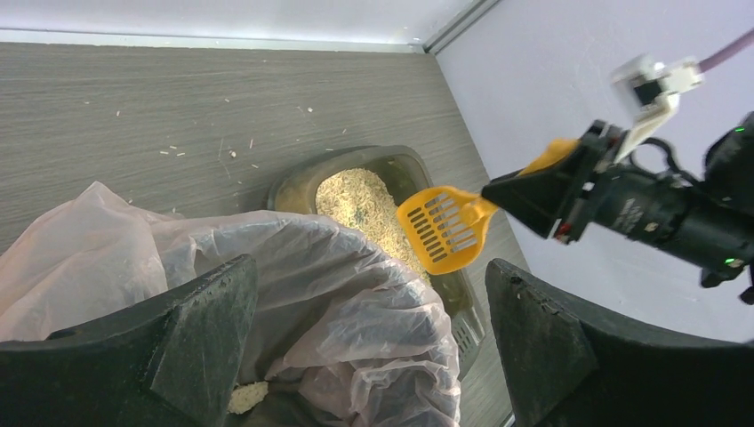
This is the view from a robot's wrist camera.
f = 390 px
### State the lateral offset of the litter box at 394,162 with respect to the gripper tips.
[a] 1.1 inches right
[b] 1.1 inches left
[a]

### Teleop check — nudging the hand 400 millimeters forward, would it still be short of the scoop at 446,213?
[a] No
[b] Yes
[a]

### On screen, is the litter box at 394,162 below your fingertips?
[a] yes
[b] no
[b]

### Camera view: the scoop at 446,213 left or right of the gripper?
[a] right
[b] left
[a]

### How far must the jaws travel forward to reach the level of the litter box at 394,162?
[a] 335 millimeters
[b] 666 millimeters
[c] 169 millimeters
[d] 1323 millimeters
[a]

